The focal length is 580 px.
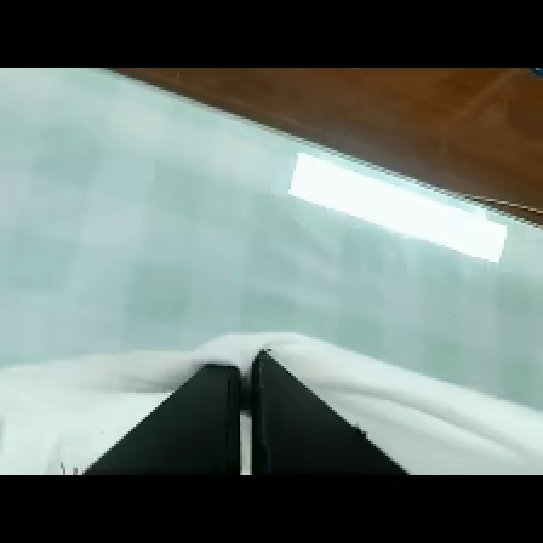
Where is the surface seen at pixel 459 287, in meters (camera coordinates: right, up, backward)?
(0.175, -0.005, -0.495)

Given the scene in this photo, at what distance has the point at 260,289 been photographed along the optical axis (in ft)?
1.358

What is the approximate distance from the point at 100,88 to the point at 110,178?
0.071 metres

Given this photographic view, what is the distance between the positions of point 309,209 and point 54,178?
19.3 centimetres

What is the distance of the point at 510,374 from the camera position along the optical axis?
0.479 metres

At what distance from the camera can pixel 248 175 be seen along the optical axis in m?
0.438

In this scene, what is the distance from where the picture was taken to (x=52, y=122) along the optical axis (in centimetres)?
39.1

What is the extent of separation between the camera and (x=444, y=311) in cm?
47.9

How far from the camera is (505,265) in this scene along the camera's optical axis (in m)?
0.527

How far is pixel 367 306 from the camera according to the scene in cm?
45.2

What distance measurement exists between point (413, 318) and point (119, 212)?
23.9 cm

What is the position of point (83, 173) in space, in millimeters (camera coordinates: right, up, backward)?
(-113, 72, -388)

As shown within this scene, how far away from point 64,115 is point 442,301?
1.057 feet

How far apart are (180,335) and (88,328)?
58mm

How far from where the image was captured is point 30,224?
1.194 ft

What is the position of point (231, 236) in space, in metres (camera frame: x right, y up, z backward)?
(-0.015, 0.032, -0.417)

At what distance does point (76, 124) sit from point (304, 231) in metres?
0.182

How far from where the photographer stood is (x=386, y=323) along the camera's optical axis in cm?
44.8
